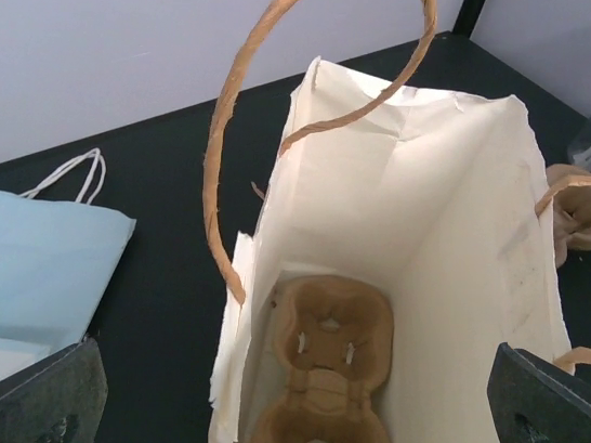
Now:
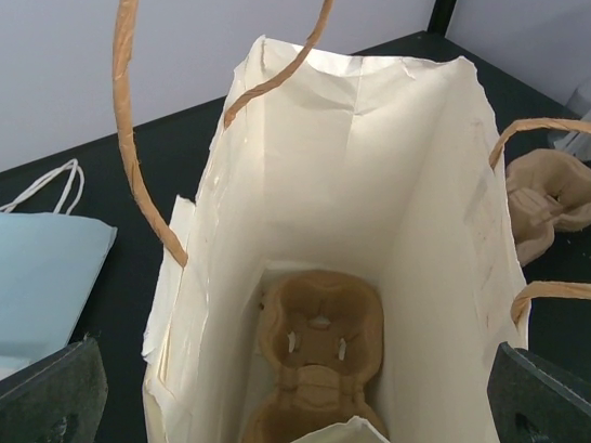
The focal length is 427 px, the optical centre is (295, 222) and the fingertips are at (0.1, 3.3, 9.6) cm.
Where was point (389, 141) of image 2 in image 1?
[427, 166]
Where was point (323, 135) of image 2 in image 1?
[363, 156]
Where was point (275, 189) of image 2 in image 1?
[305, 198]
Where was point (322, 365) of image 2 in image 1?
[330, 369]
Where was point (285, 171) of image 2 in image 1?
[318, 184]
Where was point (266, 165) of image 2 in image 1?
[300, 175]
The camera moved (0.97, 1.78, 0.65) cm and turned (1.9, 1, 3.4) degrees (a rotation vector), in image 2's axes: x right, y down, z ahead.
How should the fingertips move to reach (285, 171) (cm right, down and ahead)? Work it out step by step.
In image 1: (318, 184)
Lens distortion: small
Corrected for the turn = (318, 184) rotated by (-1.9, -1, -3.4) degrees = (309, 197)
Parallax in y = 197 - 171 = 26 px
Pixels from centre = 197 - 222 = -25 px
Depth = (focal length * move down - pixels from centre * move ahead) / parallax = (427 * 1.78 - (-25) * 0.65) / 26 = (760.06 - (-16.25)) / 26 = 776.31 / 26 = 29.9 cm
Right of the camera = (x - centre x) * depth / focal length = (285 - 295) * 29.9 / 427 = -0.7 cm
Down from the camera = (y - centre y) * depth / focal length = (171 - 222) * 29.9 / 427 = -3.6 cm
From the fingertips = (right, down, depth) - fingertips = (-0.7, -3.6, 29.9) - (0.1, 3.3, 9.6) = (-0.8, -6.9, 20.3) cm
Would the fingertips close on that exact spot? no
